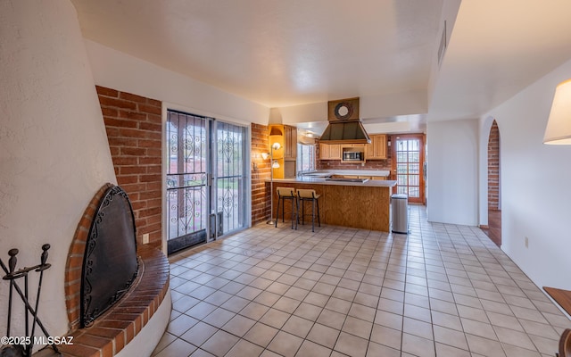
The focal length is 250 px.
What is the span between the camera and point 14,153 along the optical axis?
1.13 meters

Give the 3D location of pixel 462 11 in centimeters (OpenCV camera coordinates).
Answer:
(98, -93, 137)

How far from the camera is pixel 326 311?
2158mm

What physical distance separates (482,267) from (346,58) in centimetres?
302

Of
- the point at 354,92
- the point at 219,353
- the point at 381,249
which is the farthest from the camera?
the point at 354,92

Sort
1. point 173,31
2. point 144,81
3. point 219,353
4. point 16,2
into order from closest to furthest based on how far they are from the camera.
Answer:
1. point 16,2
2. point 219,353
3. point 173,31
4. point 144,81

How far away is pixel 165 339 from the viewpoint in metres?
1.82

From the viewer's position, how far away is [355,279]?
2729mm

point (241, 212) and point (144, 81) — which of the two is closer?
point (144, 81)

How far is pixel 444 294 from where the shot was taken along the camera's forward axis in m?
2.42

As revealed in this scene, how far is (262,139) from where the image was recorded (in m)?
5.28

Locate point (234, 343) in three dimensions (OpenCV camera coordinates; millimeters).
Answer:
(-368, 1181, 1778)

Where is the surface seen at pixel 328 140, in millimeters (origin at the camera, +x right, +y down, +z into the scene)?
(882, -773, 5055)

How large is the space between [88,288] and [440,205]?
5696mm

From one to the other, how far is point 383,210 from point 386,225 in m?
0.28

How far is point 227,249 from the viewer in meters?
3.73

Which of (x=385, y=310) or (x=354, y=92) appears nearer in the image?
(x=385, y=310)

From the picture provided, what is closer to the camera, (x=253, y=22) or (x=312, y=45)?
(x=253, y=22)

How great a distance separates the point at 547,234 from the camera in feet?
7.82

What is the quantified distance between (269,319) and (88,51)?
313 cm

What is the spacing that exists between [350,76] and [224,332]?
3438 mm

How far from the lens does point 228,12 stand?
205 centimetres

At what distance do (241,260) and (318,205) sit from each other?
2363 mm
